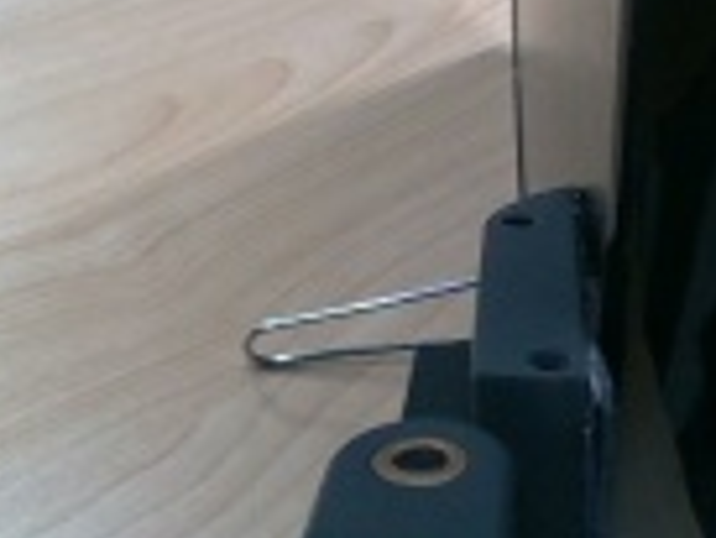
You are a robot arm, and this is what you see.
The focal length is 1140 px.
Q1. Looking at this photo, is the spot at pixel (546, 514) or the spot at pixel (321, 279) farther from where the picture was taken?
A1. The spot at pixel (321, 279) is the more distant one.

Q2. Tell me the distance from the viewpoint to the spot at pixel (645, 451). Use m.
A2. The depth is 0.088 m.

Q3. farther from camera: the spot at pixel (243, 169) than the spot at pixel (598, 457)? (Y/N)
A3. Y

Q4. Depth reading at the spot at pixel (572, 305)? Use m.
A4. I'd say 0.088 m.

